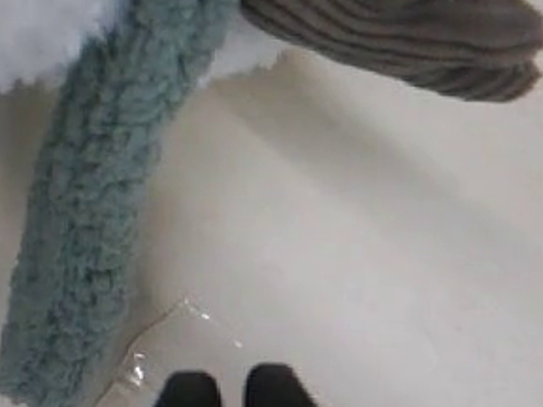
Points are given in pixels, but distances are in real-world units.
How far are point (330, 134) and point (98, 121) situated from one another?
0.117m

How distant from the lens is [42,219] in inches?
7.40

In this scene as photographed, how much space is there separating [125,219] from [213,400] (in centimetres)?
8.8

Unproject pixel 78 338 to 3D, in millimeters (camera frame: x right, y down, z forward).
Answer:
(-43, 30, 203)

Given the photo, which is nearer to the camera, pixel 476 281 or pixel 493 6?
pixel 493 6

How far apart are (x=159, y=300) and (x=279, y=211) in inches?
1.72

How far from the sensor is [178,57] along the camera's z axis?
6.60 inches

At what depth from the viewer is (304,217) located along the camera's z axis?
0.274 m

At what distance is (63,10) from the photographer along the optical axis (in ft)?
0.473

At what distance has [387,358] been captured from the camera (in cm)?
27.3

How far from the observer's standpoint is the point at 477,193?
279 mm

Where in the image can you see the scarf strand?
[131,146]

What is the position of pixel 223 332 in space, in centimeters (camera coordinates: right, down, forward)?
(-1.4, 3.7, 26.7)

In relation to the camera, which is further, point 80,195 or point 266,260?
point 266,260

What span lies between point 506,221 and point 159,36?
0.149 metres

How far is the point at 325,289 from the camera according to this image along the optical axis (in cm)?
27.2

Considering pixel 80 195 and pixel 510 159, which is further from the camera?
pixel 510 159

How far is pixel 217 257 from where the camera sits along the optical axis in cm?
27.0
